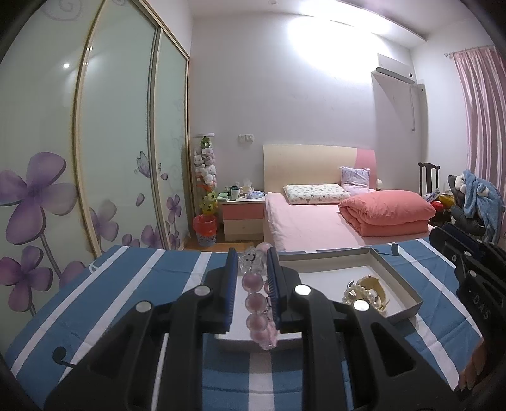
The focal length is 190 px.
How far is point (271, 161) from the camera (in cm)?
215.7
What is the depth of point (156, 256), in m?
0.444
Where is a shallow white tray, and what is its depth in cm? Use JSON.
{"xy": [329, 271], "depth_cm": 37.0}
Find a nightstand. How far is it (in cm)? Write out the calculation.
Position in the image: (243, 214)
Edge pixels: (241, 197), (242, 240)
Size in the image = √((242 − 241)² + (240 − 197)²) = 43 px
True size ≈ 46.1 cm
Distance from the camera = focal length × true size ÷ size in the image = 190 × 46.1 ÷ 43 = 203.7 cm
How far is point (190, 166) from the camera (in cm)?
221.2
